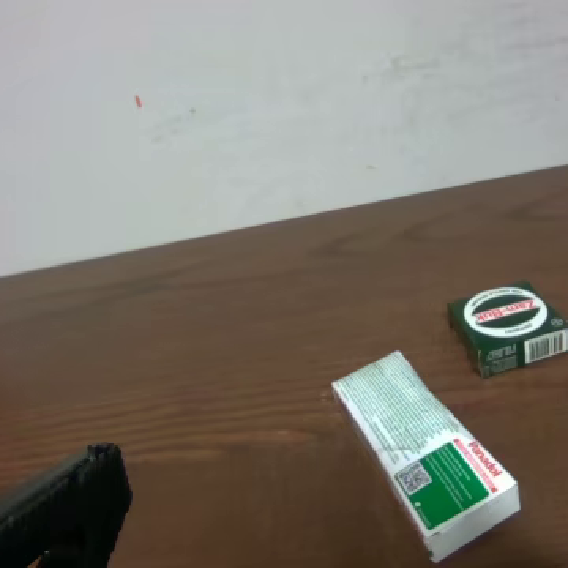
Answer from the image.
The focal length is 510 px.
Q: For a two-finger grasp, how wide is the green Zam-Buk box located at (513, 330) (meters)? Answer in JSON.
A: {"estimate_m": 0.065}
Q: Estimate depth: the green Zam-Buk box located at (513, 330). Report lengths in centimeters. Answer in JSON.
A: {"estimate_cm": 33.5}
